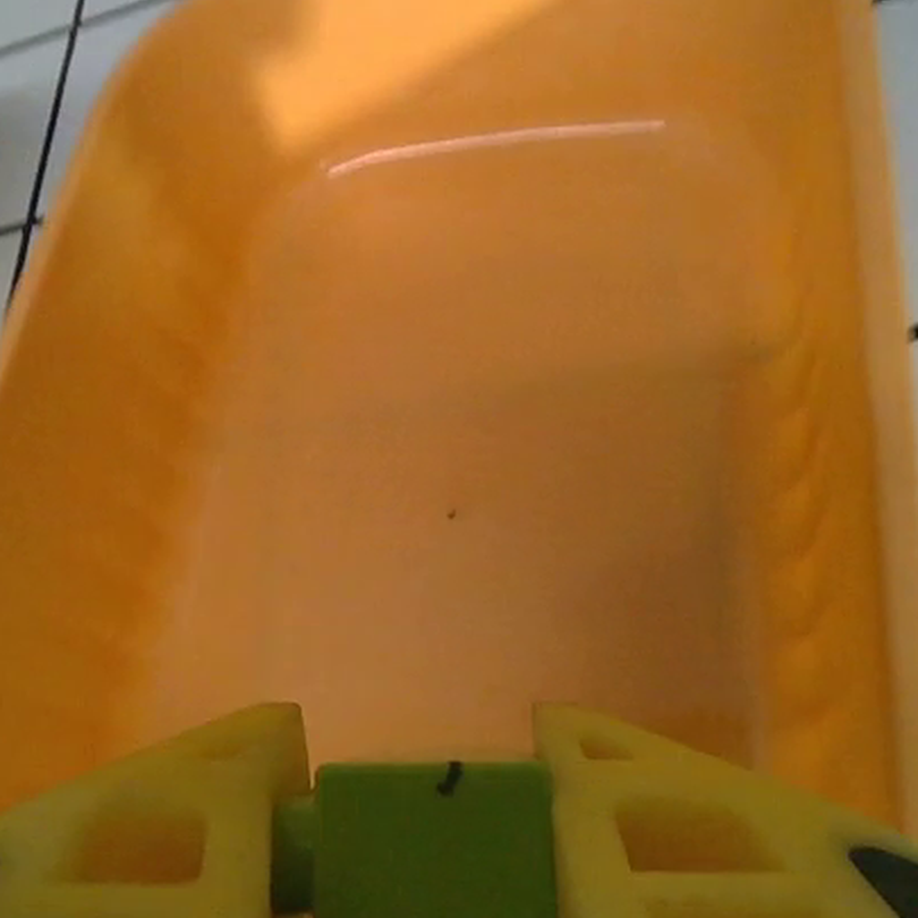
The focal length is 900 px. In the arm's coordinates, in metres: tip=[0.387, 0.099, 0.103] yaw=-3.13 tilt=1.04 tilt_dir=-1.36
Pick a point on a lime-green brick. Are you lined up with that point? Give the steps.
Lime-green brick: pixel (434, 873)
Going straight down, the gripper lands at: (565, 843)
Gap right in the image: about 0.011 m (measured in the arm's xy plane; from this camera angle, the point appears left of the landing spot)
Gap up in the image: about -0.013 m
Image right, in the arm's axes = (cos(yaw), sin(yaw)) = (cos(-3.13), sin(-3.13)) = (-1.000, -0.012)
Image up, in the arm's axes = (-sin(yaw), cos(yaw)) = (0.012, -1.000)
Move = gap right * image right + gap up * image up = 0.011 * (-1.000, -0.012) + (-0.013) * (0.012, -1.000) = (-0.011, 0.013) m
Goal = tip + move = (0.387, 0.099) + (-0.011, 0.013) = (0.376, 0.112) m
Length of the move = sqrt((-0.011)^2 + 0.013^2) = 0.017 m
Lined up (within 0.02 m)? 0.017 < 0.02, so yes
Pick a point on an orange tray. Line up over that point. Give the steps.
Orange tray: pixel (461, 440)
Going straight down, the gripper lands at: (565, 843)
Gap right in the image: about -0.014 m
Gap up in the image: about 0.086 m
Image right, in the arm's axes = (cos(yaw), sin(yaw)) = (cos(-3.13), sin(-3.13)) = (-1.000, -0.012)
Image up, in the arm's axes = (-sin(yaw), cos(yaw)) = (0.012, -1.000)
Move = gap right * image right + gap up * image up = -0.014 * (-1.000, -0.012) + 0.086 * (0.012, -1.000) = (0.015, -0.086) m
Goal = tip + move = (0.387, 0.099) + (0.015, -0.086) = (0.402, 0.013) m
Length of the move = sqrt(0.015^2 + (-0.086)^2) = 0.087 m
Already lined up (within 0.02 m)? 0.087 >= 0.02, so no
